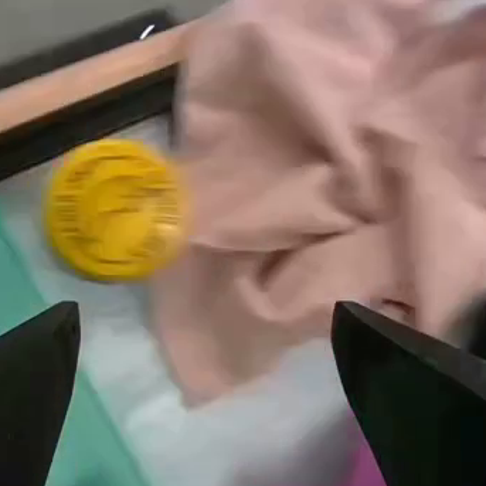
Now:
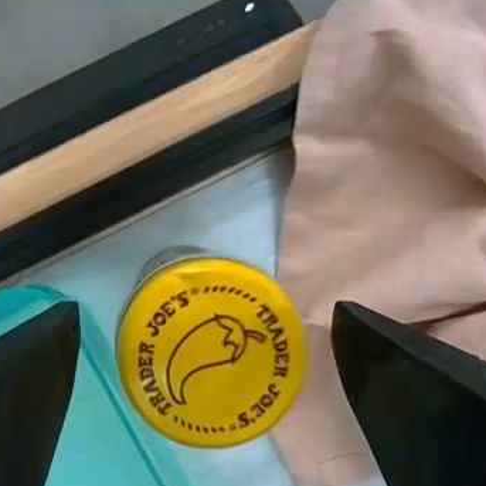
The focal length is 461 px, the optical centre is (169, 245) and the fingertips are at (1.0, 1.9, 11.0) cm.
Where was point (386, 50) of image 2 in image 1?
[249, 43]
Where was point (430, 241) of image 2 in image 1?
[280, 189]
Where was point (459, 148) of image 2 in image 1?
[302, 120]
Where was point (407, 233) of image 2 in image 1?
[265, 184]
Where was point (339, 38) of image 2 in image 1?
[219, 30]
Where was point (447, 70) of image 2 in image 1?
[292, 61]
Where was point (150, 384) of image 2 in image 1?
[67, 227]
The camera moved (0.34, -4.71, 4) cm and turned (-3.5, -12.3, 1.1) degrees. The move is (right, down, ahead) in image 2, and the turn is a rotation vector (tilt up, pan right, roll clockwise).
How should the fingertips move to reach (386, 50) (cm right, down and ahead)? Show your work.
Same point in image 1: (249, 43)
Lens distortion: small
Without the rotation = (249, 43) rotated by (3.5, 12.3, -1.1) degrees = (356, -9)
Disparity in y = -9 - 50 = -59 px
Pixels from centre = -9 - 245 = -254 px
Depth = (focal length * move down - pixels from centre * move ahead) / disparity = (461 * (-4.71) - (-254) * 4) / (-59) = (-2171.31 - (-1016)) / (-59) = -1155.31 / (-59) = 19.6 cm
Right of the camera = (x - centre x) * depth / focal length = (386 - 169) * 19.6 / 461 = 9.2 cm
Down from the camera = (y - centre y) * depth / focal length = (50 - 245) * 19.6 / 461 = -8.3 cm
Offset = (right, down, depth) - fingertips = (9.2, -8.3, 19.6) - (1.0, 1.9, 11.0) = (8.2, -10.2, 8.6) cm
Would the fingertips close on that exact spot? no
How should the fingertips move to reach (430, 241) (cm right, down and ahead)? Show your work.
Same point in image 1: (280, 189)
Lens distortion: small
Without the rotation = (280, 189) rotated by (3.5, 12.3, -1.1) degrees = (392, 151)
Disparity in y = 151 - 241 = -90 px
Pixels from centre = 151 - 245 = -94 px
Depth = (focal length * move down - pixels from centre * move ahead) / disparity = (461 * (-4.71) - (-94) * 4) / (-90) = (-2171.31 - (-376)) / (-90) = -1795.31 / (-90) = 19.9 cm
Right of the camera = (x - centre x) * depth / focal length = (430 - 169) * 19.9 / 461 = 11.3 cm
Down from the camera = (y - centre y) * depth / focal length = (241 - 245) * 19.9 / 461 = -0.2 cm
Offset = (right, down, depth) - fingertips = (11.3, -0.2, 19.9) - (1.0, 1.9, 11.0) = (10.3, -2.1, 8.9) cm
Would the fingertips close on that exact spot? no
